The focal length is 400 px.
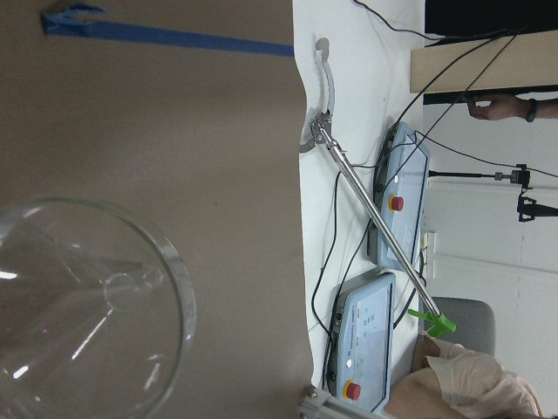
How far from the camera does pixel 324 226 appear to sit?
0.652m

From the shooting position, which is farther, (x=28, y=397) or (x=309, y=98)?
(x=309, y=98)

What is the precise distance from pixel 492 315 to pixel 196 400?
143.5 cm

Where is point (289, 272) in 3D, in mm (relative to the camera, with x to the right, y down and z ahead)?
(11, 61, 400)

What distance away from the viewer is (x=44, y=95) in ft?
0.679

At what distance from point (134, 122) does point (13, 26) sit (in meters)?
0.077

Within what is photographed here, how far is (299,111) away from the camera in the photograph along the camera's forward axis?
37.8 cm

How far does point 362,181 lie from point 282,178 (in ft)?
1.316

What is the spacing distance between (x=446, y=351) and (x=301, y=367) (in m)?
0.873

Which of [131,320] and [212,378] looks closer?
[131,320]

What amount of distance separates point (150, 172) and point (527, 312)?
2410 millimetres

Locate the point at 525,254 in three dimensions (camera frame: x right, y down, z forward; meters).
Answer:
(1.279, 0.224, 2.097)

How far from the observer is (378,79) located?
75.6 cm

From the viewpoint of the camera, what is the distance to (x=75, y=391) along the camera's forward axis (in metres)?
0.237

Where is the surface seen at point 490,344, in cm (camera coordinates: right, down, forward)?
(74.6, 47.0, 142.6)

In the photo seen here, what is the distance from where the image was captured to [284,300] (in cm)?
39.8

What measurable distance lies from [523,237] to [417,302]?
1.347 m

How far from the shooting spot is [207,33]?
0.286m

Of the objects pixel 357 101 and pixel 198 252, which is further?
pixel 357 101

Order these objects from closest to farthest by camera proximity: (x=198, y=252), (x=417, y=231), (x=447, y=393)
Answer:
(x=198, y=252)
(x=417, y=231)
(x=447, y=393)

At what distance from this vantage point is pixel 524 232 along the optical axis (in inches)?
81.90

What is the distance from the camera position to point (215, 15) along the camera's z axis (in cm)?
29.1

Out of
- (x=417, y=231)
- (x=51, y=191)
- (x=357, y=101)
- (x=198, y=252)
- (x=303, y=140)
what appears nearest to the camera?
(x=51, y=191)
